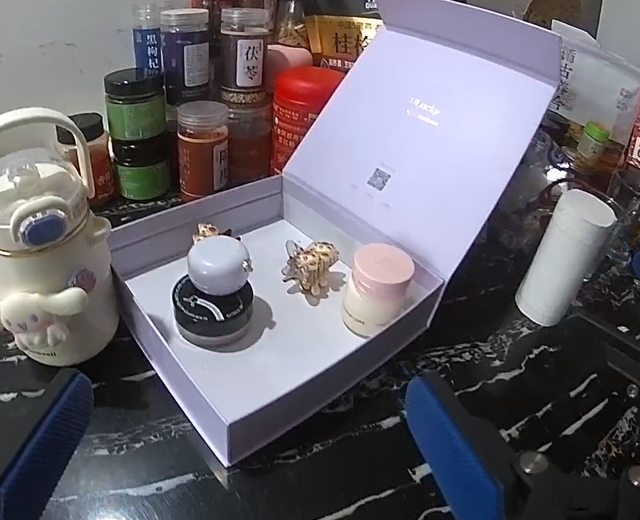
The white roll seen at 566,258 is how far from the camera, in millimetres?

371mm

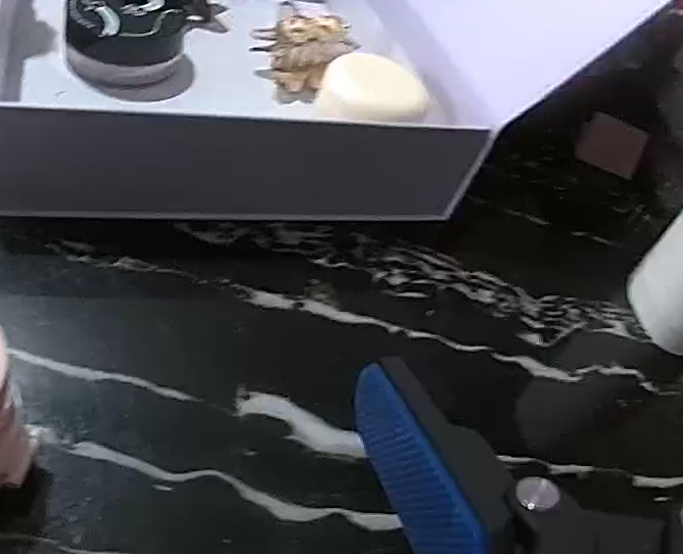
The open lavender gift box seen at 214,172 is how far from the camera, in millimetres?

249mm

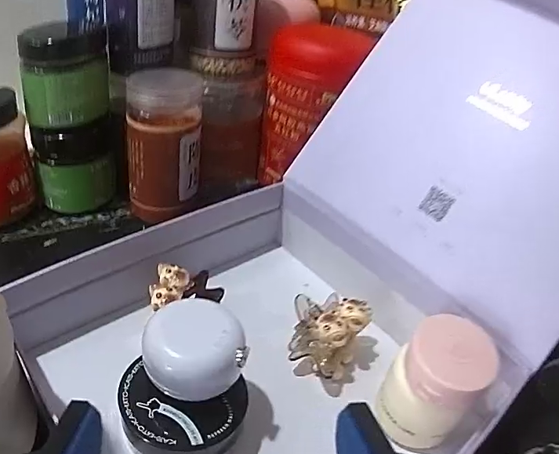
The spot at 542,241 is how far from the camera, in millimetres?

260mm

